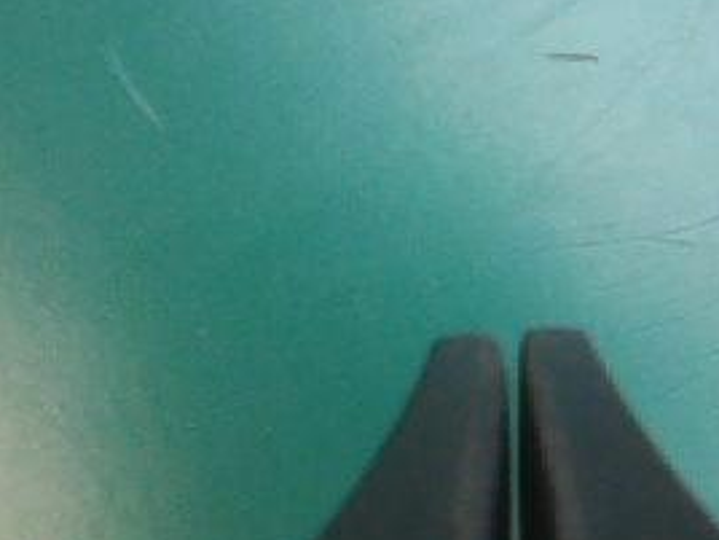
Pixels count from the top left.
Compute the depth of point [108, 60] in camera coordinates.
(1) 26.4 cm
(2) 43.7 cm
1
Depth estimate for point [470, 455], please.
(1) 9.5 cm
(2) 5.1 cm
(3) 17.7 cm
1
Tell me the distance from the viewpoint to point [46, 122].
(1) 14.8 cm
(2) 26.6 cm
2
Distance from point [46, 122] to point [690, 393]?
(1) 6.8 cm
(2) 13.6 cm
2
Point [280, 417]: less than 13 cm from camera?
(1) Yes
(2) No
2
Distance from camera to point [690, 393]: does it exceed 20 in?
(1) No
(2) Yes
1
